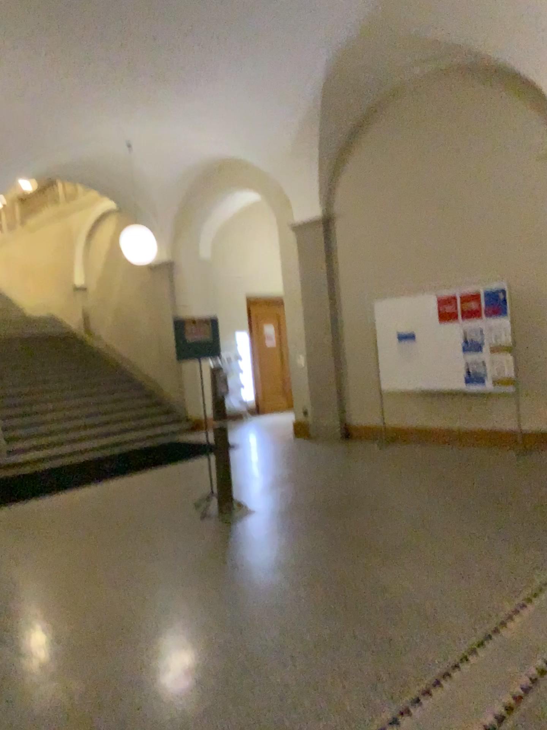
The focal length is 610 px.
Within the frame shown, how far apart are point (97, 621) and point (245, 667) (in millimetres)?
1030

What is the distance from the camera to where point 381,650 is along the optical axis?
282 cm

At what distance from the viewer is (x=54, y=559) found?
4430 millimetres

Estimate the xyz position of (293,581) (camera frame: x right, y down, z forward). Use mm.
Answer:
(128, 1361, 3689)

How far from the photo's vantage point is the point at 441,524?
4477 millimetres

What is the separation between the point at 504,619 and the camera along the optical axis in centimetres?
304

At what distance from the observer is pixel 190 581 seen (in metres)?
3.82

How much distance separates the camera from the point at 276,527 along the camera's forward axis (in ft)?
15.6

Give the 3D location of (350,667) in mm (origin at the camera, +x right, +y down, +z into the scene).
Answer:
(346, 1373, 2695)

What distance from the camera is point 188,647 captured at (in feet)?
9.80

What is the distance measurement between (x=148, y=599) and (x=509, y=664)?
2.02 m

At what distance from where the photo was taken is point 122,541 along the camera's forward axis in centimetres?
472

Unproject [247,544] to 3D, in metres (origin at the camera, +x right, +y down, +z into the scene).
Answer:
(-0.18, 1.36, 4.43)

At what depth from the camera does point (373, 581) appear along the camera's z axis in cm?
360
